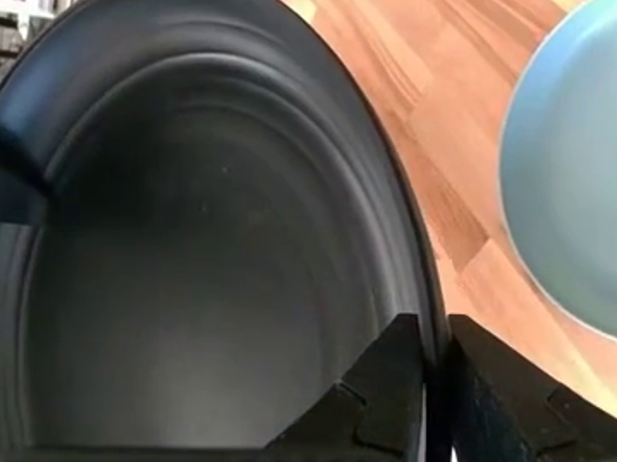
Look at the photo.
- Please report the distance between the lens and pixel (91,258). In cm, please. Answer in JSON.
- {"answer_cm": 19.4}
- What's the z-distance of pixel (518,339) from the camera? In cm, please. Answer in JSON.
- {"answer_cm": 34.2}
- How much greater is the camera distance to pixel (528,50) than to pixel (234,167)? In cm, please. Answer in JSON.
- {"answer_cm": 17.7}
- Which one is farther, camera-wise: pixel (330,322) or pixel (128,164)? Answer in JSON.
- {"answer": "pixel (128,164)"}
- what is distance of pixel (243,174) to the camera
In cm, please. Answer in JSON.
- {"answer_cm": 15.5}
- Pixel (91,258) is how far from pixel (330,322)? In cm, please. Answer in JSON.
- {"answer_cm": 9.6}
